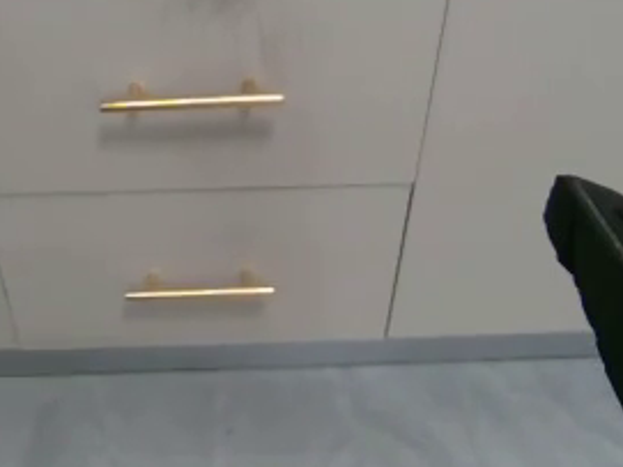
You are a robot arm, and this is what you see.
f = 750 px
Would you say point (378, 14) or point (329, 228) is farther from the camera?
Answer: point (329, 228)
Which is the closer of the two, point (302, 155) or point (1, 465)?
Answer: point (302, 155)
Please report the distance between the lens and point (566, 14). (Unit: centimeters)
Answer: about 62.9 centimetres
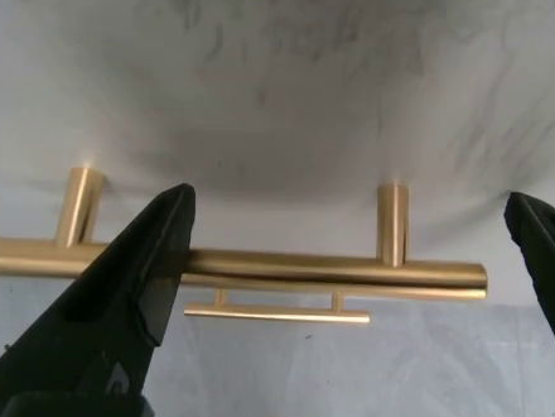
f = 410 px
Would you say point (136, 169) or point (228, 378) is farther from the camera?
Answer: point (228, 378)
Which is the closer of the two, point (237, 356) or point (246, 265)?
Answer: point (246, 265)
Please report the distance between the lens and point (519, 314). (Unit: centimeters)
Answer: about 52.1 centimetres
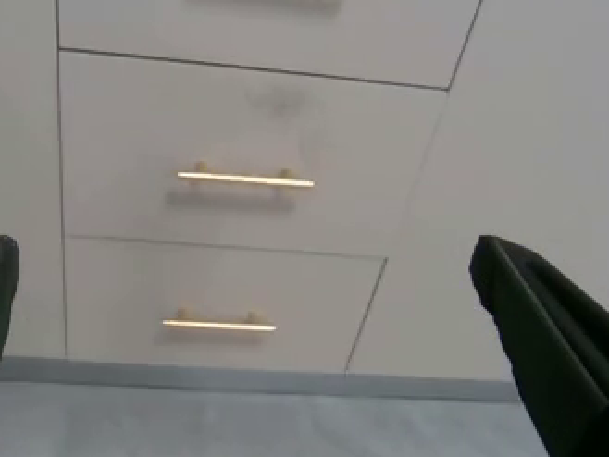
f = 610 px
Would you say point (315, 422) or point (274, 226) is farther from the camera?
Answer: point (315, 422)
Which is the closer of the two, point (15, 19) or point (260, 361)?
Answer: point (15, 19)
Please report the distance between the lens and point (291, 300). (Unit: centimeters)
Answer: about 80.9 centimetres
